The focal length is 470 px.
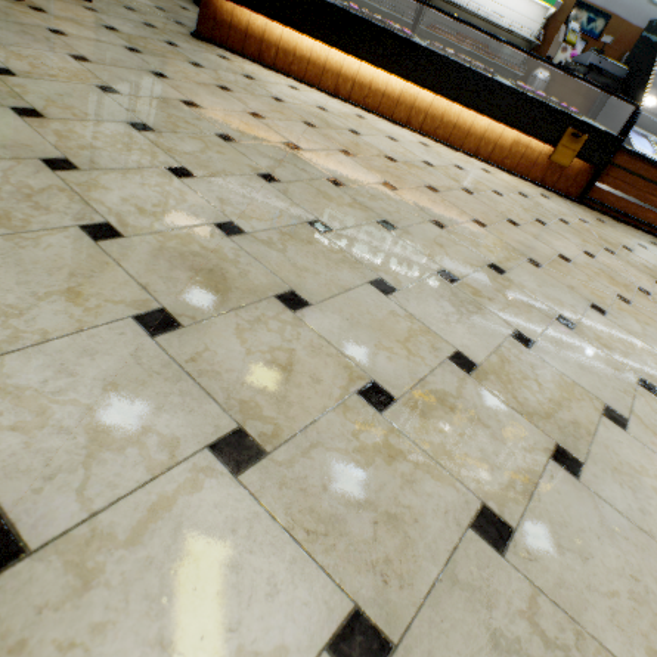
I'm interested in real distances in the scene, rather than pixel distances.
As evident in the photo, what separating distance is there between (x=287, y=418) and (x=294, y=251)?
0.83m

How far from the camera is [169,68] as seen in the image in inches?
124

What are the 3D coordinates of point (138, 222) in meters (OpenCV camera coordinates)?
(-0.63, -0.36, 1.62)

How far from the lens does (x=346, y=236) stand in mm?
2088

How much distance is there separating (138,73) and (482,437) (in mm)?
2857

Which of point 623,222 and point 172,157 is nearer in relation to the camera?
point 172,157

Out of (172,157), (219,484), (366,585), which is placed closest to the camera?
(366,585)

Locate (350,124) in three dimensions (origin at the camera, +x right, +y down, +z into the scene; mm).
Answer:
(192, -1656, 3740)

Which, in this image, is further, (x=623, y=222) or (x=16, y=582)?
(x=623, y=222)

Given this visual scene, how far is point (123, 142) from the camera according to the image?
2057 mm

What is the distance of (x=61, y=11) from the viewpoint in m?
3.32

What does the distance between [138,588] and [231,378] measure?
0.51 meters

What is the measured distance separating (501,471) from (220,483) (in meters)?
0.75

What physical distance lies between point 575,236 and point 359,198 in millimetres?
2006

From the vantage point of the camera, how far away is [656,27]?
4.18m

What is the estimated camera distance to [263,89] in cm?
363

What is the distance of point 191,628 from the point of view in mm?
790

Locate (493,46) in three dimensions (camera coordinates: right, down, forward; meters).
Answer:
(3.04, -5.16, 8.16)

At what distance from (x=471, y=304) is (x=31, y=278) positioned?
61.1 inches

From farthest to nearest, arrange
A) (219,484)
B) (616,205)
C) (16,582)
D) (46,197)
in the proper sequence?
(616,205) > (46,197) > (219,484) > (16,582)

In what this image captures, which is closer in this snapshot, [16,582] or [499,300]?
[16,582]

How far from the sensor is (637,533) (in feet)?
4.13

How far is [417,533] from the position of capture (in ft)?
3.43
